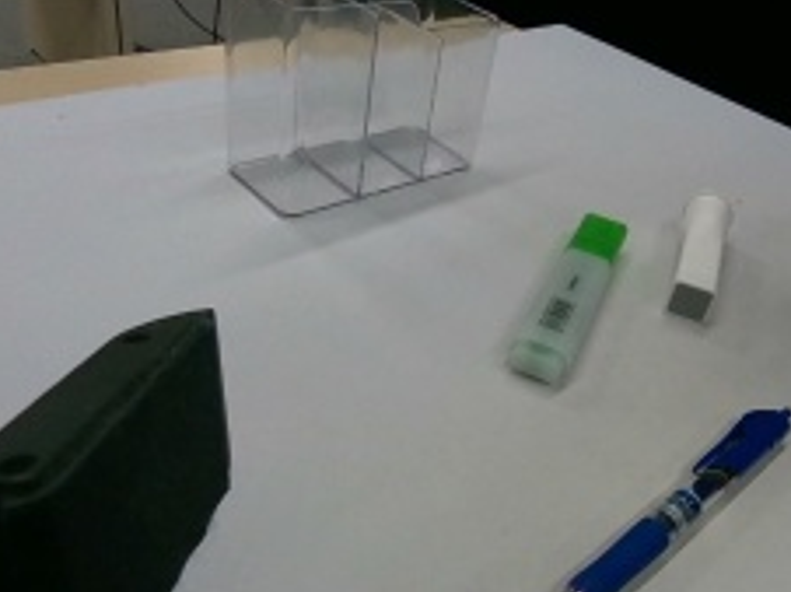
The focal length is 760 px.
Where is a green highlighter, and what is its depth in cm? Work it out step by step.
Location: (568, 299)
Opposite edges: (544, 284), (598, 311)
Size in pixels = √((598 − 544)² + (311 − 284)²) = 60 px
True size ≈ 2.5 cm
Depth = focal length × true size / size in pixels = 760 × 2.5 / 60 = 31.7 cm
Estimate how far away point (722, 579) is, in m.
0.240
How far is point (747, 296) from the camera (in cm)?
38.1
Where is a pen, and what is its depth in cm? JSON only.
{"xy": [761, 429], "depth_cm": 28.5}
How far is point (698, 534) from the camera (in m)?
0.253
